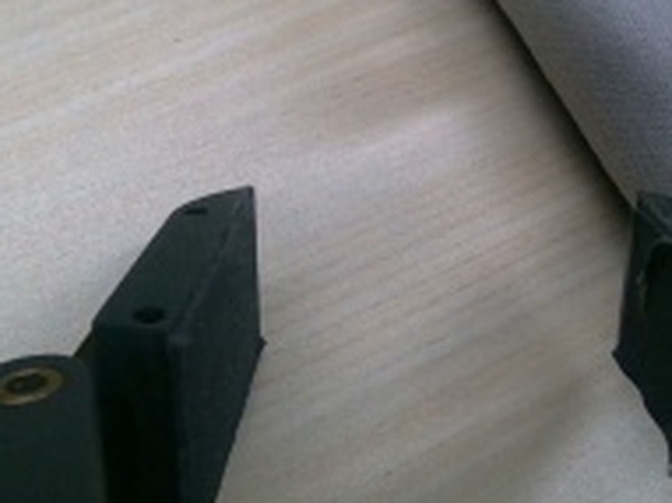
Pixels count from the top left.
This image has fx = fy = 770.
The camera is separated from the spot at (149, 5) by 13 centimetres.
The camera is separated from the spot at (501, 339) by 11 centimetres.
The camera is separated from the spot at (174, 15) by 13 centimetres.
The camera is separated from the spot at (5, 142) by 12 centimetres.
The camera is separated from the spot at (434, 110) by 13 centimetres.
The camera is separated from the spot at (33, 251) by 11 centimetres.
